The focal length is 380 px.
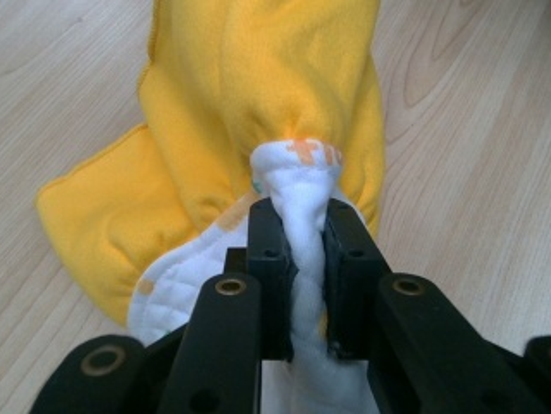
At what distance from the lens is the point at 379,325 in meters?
0.073

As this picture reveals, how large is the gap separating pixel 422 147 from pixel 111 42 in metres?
0.200

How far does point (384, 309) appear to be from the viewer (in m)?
0.068

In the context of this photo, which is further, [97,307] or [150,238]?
[97,307]

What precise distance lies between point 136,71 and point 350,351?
209 mm

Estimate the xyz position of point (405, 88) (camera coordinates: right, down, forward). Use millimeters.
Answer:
(76, -70, 223)

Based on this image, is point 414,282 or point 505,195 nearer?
point 414,282

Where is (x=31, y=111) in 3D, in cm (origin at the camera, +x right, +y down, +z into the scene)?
(-14.5, -5.7, 21.5)

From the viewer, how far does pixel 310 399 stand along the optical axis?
8.5cm

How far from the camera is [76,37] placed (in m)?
0.233

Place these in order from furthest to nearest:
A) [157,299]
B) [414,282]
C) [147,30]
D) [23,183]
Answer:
[147,30]
[23,183]
[157,299]
[414,282]

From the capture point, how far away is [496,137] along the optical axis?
0.700 ft

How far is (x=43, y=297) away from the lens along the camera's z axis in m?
0.180

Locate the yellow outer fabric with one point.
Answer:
(257, 78)

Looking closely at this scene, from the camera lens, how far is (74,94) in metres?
0.219

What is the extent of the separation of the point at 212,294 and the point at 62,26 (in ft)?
0.813

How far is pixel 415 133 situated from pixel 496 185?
0.165ft

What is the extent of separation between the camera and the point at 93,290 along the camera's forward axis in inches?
6.22
